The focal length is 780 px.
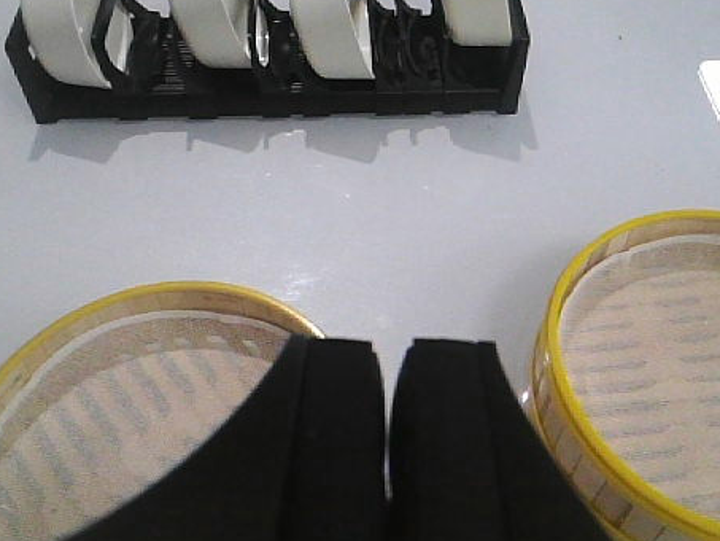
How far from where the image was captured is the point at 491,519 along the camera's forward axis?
0.259 ft

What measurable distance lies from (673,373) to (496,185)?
20.3cm

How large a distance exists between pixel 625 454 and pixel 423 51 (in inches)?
14.87

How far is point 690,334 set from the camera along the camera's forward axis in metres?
0.485

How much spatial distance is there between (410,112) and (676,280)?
0.257 meters

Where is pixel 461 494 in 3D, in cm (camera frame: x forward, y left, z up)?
(8.3, -1.1, -2.3)

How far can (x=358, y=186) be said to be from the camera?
1.982ft

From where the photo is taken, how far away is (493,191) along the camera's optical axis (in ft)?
1.970

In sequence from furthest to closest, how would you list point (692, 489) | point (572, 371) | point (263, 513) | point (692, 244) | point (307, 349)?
point (692, 244) > point (572, 371) > point (692, 489) > point (307, 349) > point (263, 513)

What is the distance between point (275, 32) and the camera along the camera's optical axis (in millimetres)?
664

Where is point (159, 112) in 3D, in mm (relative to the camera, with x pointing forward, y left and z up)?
(642, 164, 130)

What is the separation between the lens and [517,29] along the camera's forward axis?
1.947 feet

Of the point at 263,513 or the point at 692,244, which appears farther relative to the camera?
the point at 692,244

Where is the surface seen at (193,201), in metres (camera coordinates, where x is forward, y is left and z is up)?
(0.597, 0.127, 0.053)

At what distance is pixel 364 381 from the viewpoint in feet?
0.340

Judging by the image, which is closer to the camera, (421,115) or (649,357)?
(649,357)

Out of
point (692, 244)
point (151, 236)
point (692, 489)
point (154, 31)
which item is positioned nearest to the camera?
point (692, 489)

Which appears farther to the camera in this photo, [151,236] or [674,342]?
[151,236]

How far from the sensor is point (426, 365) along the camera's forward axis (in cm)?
10.8

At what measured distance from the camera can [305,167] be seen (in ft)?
2.022

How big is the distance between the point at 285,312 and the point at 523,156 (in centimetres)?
26.1

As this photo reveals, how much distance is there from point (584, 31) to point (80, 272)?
488mm

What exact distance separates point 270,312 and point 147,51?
0.304 metres
